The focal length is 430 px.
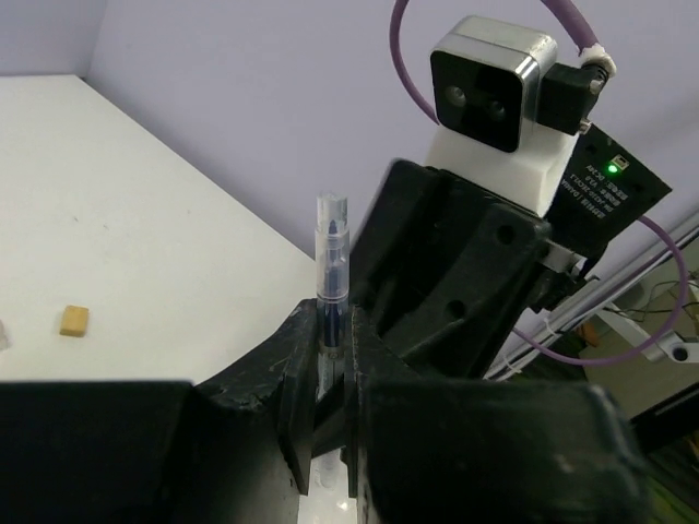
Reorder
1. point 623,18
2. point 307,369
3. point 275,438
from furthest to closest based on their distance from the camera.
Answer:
point 623,18 → point 307,369 → point 275,438

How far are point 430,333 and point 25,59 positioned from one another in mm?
868

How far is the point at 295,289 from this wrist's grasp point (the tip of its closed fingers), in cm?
60.0

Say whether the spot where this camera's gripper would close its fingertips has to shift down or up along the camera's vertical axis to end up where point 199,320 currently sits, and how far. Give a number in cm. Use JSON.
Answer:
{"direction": "down", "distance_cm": 5.6}

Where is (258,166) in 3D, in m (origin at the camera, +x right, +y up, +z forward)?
(-0.176, 0.192, 0.826)

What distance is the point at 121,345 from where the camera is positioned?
48.3 cm

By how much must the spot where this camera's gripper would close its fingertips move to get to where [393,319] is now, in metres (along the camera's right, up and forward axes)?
(0.027, -0.008, 0.051)

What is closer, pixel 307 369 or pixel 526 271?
pixel 307 369

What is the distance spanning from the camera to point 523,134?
16.4 cm

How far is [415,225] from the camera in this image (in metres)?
0.18

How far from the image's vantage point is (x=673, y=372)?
305.7 cm

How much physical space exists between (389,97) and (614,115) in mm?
339

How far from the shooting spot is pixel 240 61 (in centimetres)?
75.0

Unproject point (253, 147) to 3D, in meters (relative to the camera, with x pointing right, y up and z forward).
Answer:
(-0.181, 0.224, 0.812)

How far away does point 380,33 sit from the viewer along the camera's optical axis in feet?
2.21

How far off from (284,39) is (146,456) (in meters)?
0.79

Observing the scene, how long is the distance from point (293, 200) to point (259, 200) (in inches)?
2.84

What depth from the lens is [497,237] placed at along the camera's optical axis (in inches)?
6.36

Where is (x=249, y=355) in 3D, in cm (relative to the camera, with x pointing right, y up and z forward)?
(-2.2, -2.0, 9.6)

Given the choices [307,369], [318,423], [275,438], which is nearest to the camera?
[275,438]

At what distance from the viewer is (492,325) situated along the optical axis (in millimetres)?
172

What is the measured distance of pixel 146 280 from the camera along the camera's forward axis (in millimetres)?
569

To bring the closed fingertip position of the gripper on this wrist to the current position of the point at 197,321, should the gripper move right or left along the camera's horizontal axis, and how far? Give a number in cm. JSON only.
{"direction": "left", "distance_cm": 19.6}

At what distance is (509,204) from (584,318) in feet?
2.30

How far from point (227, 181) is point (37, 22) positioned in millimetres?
381

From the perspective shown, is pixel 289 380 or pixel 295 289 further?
pixel 295 289

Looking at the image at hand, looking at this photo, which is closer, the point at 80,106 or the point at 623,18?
the point at 623,18
